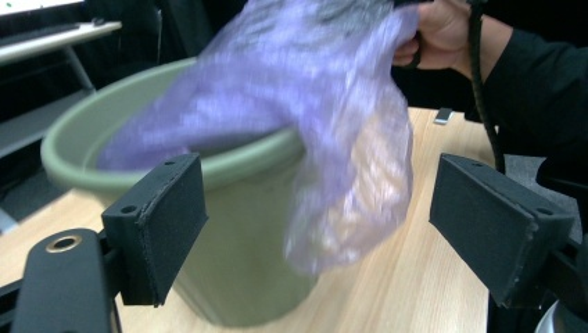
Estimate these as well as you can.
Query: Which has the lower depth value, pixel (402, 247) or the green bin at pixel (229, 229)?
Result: The green bin at pixel (229, 229).
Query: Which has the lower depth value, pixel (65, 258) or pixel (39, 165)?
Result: Pixel (65, 258).
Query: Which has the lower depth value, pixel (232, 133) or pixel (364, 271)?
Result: Pixel (232, 133).
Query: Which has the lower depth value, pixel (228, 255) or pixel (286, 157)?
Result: Pixel (286, 157).
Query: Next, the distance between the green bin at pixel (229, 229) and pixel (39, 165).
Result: About 2255 mm.
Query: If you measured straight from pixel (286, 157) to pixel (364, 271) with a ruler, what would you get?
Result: They're about 203 mm apart.
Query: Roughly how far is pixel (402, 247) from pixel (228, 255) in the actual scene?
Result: Approximately 210 mm.
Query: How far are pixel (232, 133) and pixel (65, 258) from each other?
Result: Roughly 121 mm.
